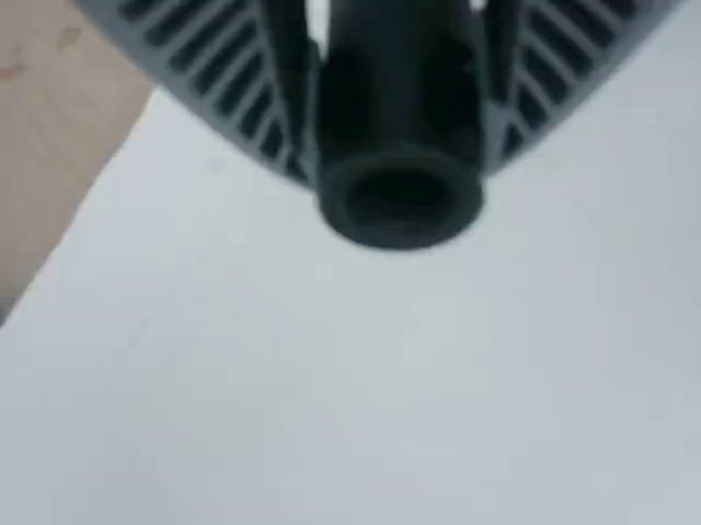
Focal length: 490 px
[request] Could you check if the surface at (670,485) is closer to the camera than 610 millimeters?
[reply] Yep
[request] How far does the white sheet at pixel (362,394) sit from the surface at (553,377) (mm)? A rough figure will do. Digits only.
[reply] 115
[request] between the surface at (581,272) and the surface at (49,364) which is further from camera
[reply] surface at (581,272)
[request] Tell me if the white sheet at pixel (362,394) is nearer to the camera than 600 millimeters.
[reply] Yep
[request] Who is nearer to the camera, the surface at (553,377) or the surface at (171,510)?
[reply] surface at (171,510)
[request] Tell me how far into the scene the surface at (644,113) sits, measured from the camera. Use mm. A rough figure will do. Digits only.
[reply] 291
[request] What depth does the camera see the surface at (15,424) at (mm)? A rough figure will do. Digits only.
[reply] 233
